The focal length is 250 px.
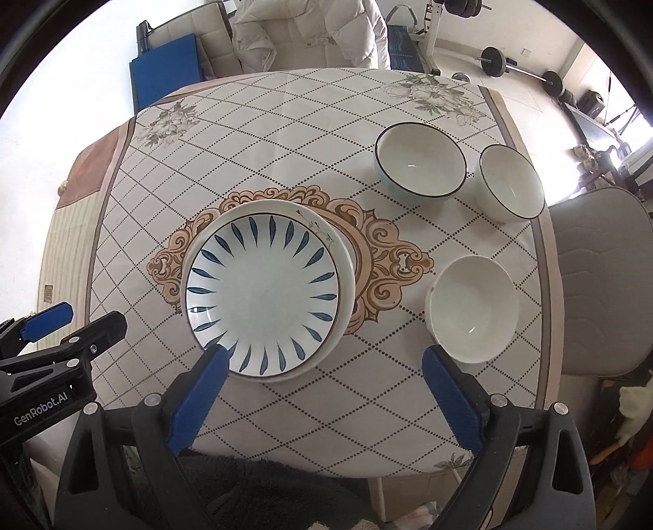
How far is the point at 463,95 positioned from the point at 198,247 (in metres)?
0.545

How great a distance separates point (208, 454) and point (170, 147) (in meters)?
0.546

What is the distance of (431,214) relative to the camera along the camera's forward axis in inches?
12.29

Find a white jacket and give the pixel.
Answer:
[309, 29]

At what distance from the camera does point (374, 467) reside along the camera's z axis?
0.259 m

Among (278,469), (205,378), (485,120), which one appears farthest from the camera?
(485,120)

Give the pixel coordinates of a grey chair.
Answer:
(600, 277)

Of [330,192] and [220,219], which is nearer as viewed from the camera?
[220,219]

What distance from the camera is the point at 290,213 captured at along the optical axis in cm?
27.8

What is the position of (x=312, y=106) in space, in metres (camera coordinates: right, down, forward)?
(-0.023, -0.295, 0.362)

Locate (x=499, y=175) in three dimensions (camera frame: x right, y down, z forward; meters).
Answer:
(0.280, -0.163, 0.309)

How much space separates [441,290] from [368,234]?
0.115 m

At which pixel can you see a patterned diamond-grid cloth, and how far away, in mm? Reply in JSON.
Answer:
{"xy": [285, 135], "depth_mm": 354}

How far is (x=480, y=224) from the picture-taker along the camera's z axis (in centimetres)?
30.4

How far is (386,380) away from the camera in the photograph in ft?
0.921

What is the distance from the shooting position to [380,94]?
0.357 meters

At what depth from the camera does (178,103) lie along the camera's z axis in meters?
0.409

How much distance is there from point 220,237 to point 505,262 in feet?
1.260

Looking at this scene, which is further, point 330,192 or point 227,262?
point 330,192

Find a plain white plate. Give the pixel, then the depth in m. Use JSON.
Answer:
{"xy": [314, 222], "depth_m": 0.274}

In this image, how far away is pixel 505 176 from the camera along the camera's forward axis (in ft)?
0.996
